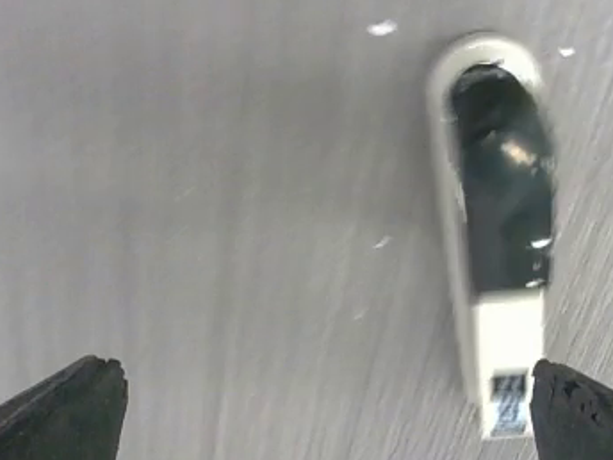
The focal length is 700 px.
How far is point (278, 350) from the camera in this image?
310 millimetres

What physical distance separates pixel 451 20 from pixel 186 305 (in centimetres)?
15.8

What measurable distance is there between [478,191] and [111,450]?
0.128m

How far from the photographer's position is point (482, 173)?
0.207 metres

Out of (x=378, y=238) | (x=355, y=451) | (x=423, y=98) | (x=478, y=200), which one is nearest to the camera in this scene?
(x=478, y=200)

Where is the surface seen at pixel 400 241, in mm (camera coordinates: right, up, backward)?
(38, -5, -281)

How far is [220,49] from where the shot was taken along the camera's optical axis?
25.5cm

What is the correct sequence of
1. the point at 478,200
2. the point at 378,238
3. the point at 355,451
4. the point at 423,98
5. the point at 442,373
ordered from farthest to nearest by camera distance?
1. the point at 355,451
2. the point at 442,373
3. the point at 378,238
4. the point at 423,98
5. the point at 478,200

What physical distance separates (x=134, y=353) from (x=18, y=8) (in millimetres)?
150

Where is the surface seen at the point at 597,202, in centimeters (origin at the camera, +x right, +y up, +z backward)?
(11.2, 1.1, -26.5)

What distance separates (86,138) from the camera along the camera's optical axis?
275mm

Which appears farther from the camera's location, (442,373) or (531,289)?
(442,373)

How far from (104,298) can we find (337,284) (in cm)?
10.2

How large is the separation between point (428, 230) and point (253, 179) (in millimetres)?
72

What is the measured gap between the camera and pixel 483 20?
242 mm

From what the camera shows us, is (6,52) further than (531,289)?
Yes

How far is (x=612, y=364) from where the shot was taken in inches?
11.67

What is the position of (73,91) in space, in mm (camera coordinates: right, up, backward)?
(-86, 51, -267)

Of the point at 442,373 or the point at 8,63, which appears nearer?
the point at 8,63

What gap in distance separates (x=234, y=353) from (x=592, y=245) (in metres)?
0.160

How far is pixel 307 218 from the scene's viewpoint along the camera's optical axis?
0.280m

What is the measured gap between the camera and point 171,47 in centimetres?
25.7

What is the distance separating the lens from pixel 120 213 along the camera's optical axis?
287 mm
